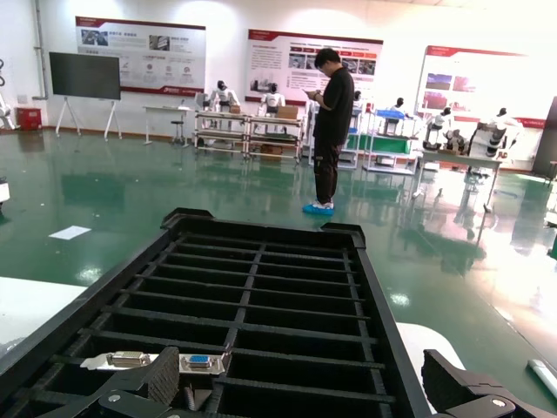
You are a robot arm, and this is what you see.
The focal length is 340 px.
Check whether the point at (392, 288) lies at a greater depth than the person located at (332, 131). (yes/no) No.
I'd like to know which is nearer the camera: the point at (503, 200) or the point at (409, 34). The point at (503, 200).
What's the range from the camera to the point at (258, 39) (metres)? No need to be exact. 6.2m.
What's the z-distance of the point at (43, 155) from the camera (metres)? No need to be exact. 5.0m.
